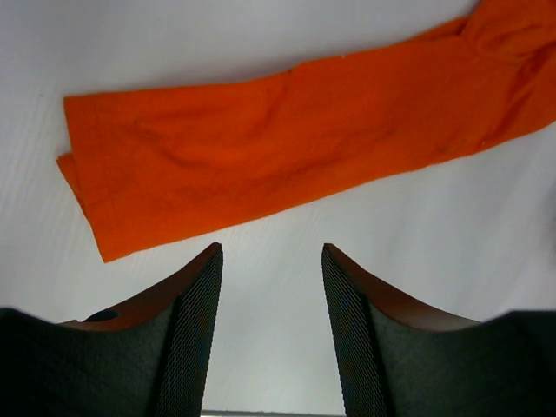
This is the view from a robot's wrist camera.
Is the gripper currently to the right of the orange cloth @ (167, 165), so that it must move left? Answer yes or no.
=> yes
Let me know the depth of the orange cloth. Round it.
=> 29 cm
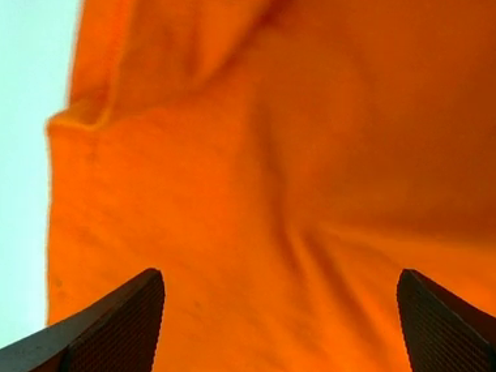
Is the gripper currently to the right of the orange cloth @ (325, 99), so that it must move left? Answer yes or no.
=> no
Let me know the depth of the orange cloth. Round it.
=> 16 cm
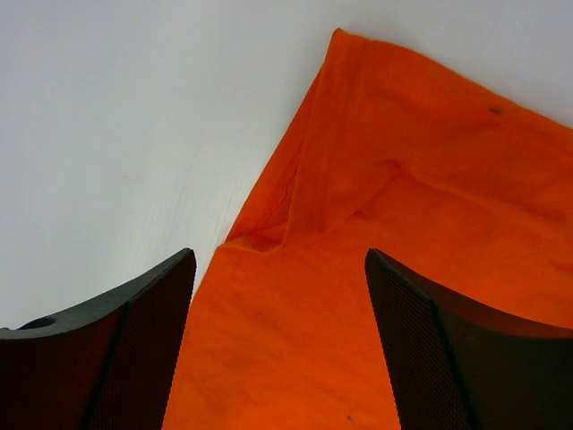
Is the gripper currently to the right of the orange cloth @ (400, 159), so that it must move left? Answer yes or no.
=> no
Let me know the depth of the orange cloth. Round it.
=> 22 cm
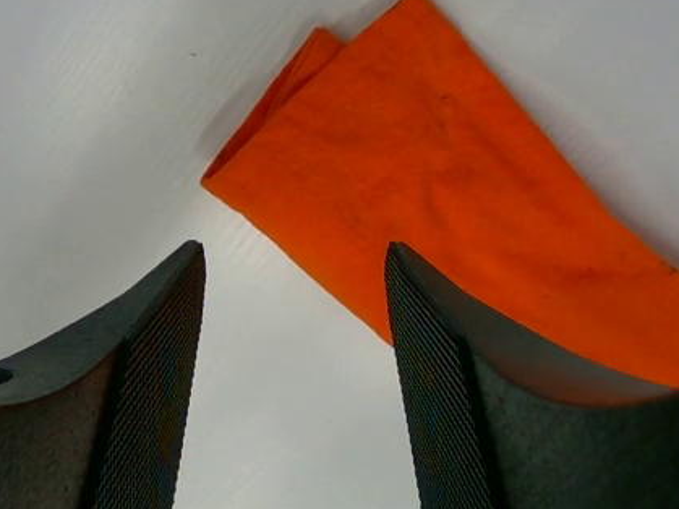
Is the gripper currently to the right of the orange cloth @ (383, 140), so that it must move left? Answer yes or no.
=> no
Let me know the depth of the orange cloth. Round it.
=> 31 cm
